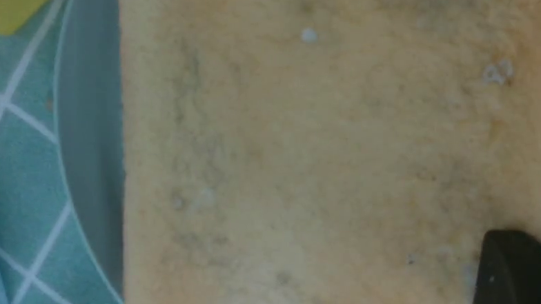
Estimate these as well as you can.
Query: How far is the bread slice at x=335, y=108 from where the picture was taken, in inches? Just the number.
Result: 5.0
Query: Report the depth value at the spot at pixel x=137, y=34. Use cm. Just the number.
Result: 14.2
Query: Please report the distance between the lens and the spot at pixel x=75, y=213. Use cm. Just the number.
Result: 20.0
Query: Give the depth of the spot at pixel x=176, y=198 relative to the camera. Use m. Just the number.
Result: 0.146
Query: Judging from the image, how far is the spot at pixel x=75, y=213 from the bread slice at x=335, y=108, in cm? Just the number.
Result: 10.8
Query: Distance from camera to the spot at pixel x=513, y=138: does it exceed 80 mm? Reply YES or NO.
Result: YES
